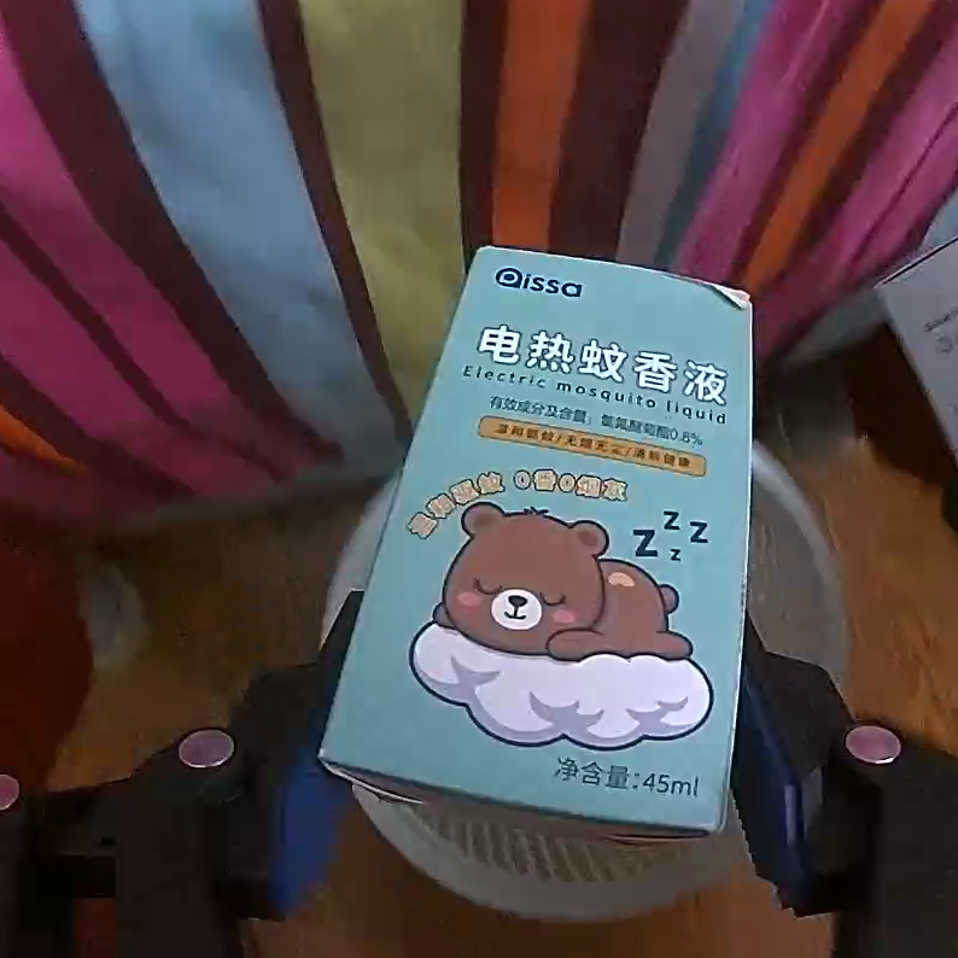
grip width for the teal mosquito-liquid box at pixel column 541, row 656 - 47 mm
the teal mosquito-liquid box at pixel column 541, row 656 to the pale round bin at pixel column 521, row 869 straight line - 288 mm
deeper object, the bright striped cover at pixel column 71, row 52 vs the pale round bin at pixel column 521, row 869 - the pale round bin
